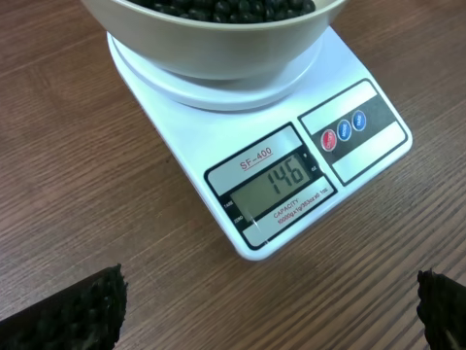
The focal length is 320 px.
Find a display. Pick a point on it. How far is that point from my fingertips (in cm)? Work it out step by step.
Where the fingertips would meet: at (277, 287), depth ~ 9.5 cm
Display: at (275, 184), depth ~ 19.7 cm
Forward = object depth - fingertip depth = 19.7 - 9.5 = 10.2 cm
Right of the fingertips ~ -0.2 cm
Down from the fingertips ~ -2.9 cm
Distance = sqrt(forward**2 + right**2 + down**2) = sqrt(10.2**2 + (-0.2)**2 + (-2.9)**2) = 10.6 cm
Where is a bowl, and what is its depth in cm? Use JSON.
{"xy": [204, 50], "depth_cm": 13.7}
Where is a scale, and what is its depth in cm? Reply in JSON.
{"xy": [282, 137], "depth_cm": 20.5}
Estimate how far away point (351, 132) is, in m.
0.220
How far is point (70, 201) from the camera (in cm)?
18.9
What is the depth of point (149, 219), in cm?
19.5
